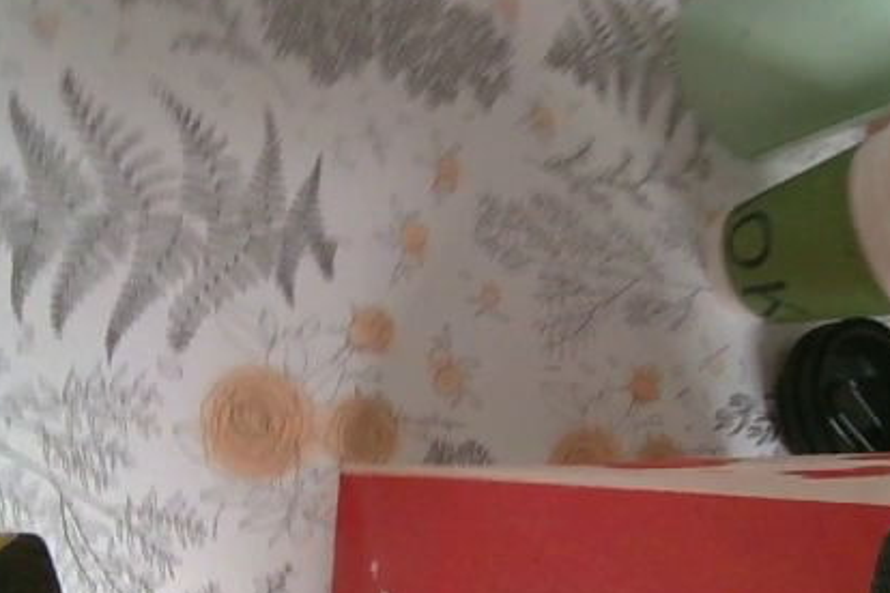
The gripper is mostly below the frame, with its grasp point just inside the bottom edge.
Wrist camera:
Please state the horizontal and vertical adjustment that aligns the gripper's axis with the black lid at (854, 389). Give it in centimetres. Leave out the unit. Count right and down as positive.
[20.9, 17.7]
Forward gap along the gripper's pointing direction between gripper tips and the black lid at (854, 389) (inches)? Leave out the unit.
11.6
